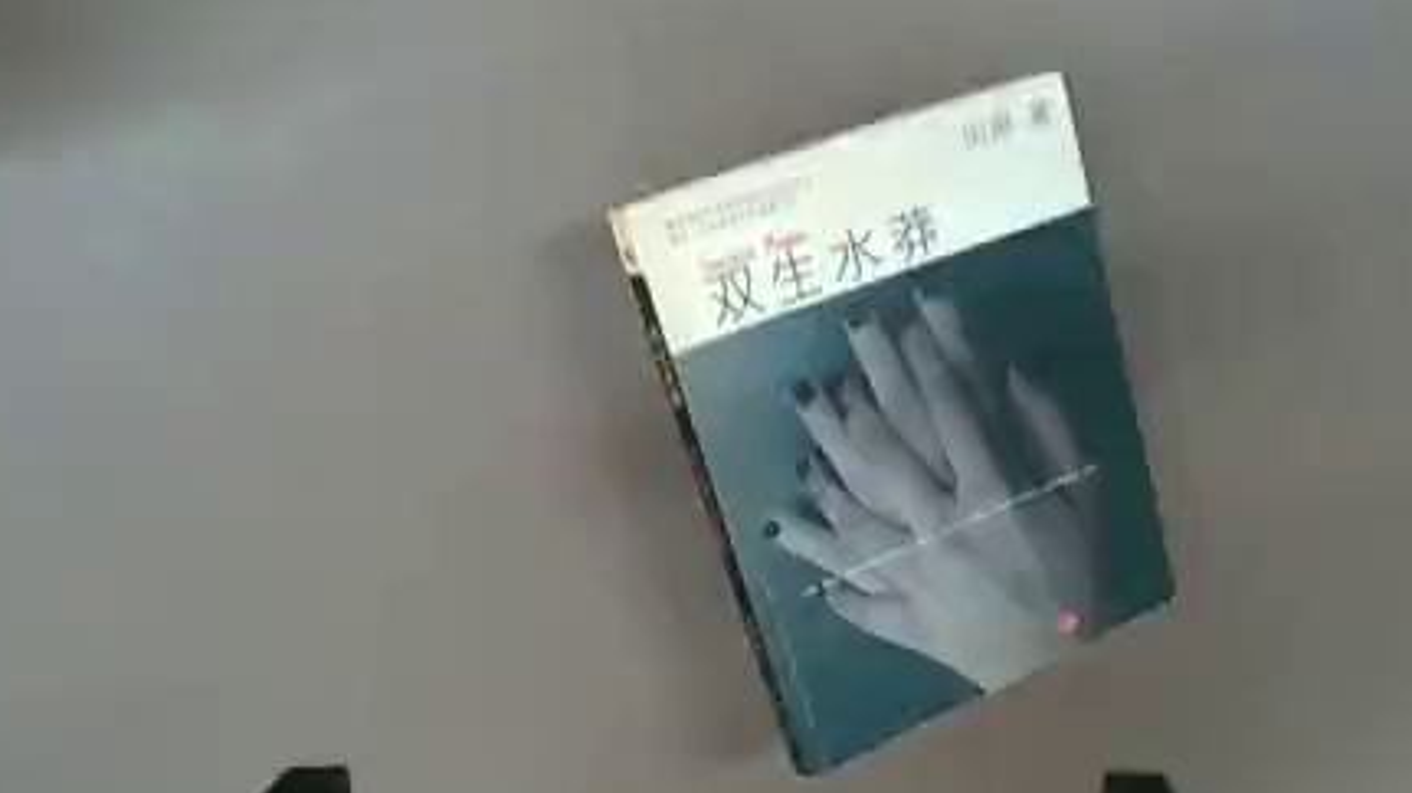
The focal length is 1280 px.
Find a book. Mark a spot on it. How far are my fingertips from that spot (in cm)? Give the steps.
Where the fingertips would meet: pixel (734, 791), depth ~ 15.6 cm
Book: pixel (879, 326), depth ~ 44.0 cm
Forward = object depth - fingertip depth = 44.0 - 15.6 = 28.4 cm
Right of the fingertips ~ 3.5 cm
Down from the fingertips ~ -6.9 cm
Distance = sqrt(forward**2 + right**2 + down**2) = sqrt(28.4**2 + 3.5**2 + (-6.9)**2) = 29.4 cm
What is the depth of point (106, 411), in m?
0.426
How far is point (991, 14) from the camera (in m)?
0.451
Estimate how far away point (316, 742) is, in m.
0.461
